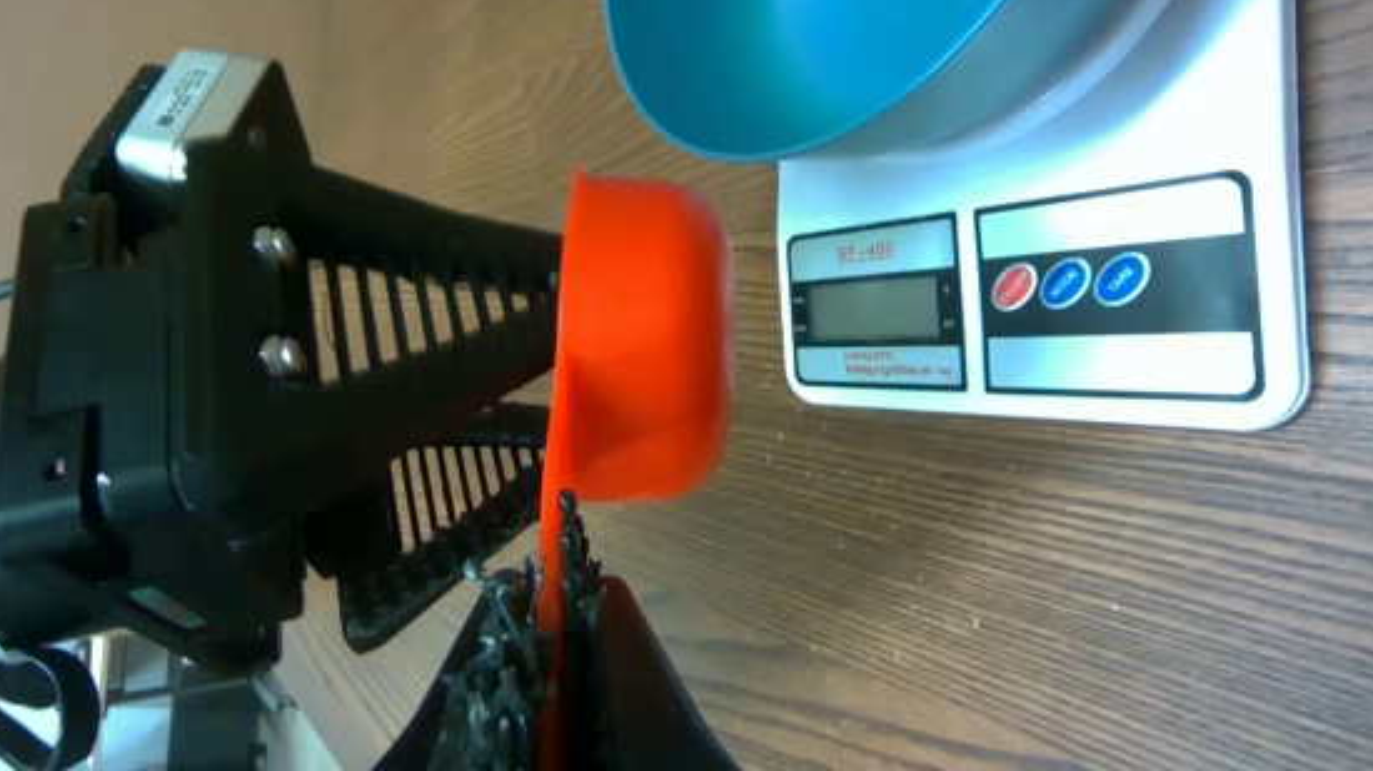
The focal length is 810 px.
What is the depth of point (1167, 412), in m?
0.205
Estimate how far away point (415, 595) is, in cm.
18.6
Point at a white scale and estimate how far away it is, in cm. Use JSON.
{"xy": [1044, 270], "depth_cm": 22.9}
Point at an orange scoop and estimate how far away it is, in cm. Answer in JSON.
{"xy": [640, 420], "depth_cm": 12.3}
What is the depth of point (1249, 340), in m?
0.191
